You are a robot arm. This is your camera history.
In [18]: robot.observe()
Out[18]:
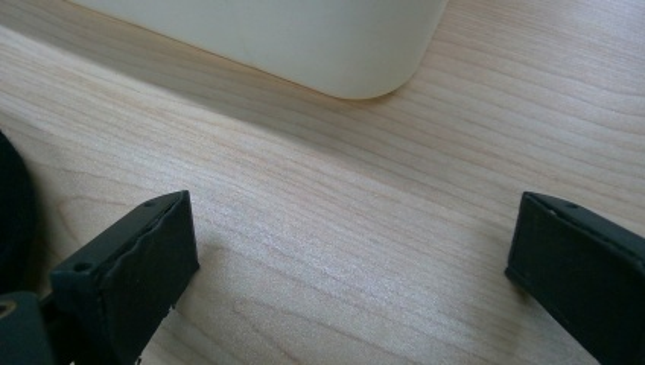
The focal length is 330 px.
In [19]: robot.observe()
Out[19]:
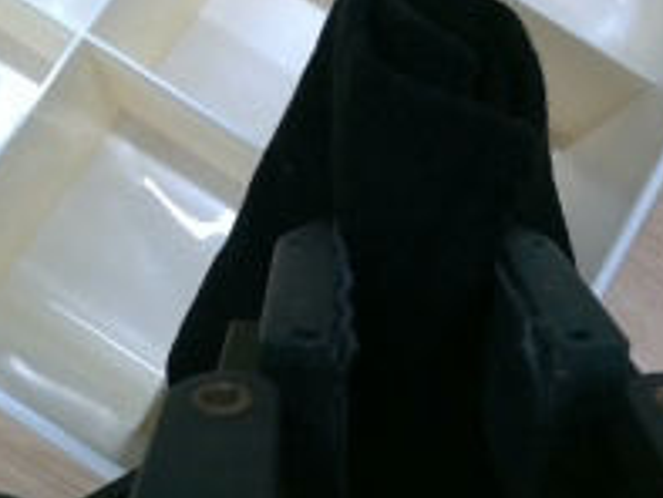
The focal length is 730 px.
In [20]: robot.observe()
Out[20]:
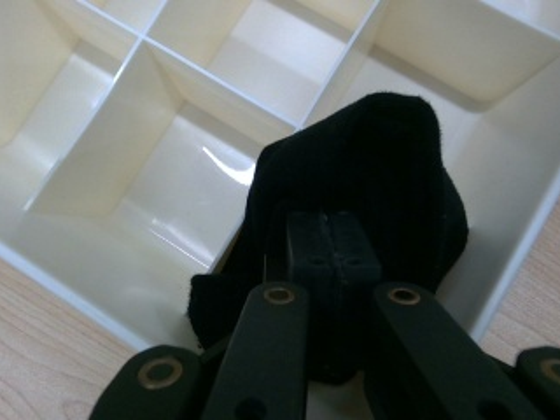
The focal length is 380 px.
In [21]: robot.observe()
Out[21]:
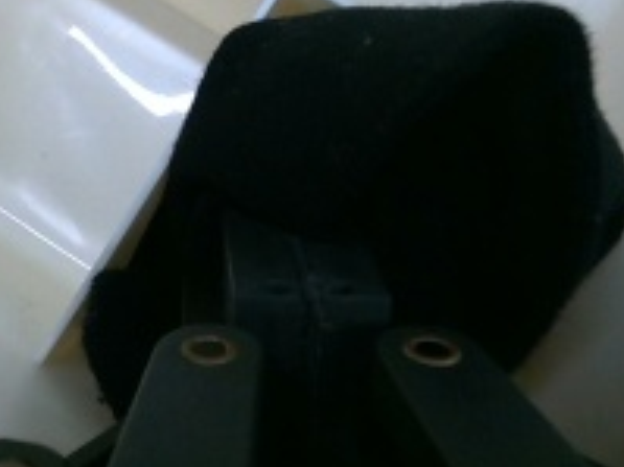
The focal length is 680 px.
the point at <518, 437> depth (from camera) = 6.2 centimeters
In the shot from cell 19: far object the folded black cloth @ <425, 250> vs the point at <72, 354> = the point at <72, 354>
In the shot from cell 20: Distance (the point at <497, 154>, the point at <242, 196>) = 9.5 centimeters
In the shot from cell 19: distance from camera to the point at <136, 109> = 19.7 centimeters
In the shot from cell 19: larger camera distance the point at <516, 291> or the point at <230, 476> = the point at <516, 291>
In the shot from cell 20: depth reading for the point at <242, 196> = 15.9 centimeters
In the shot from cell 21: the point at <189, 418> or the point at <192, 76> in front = the point at <189, 418>
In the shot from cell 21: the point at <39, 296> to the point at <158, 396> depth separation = 7.0 centimeters
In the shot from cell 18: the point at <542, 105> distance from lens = 12.2 centimeters
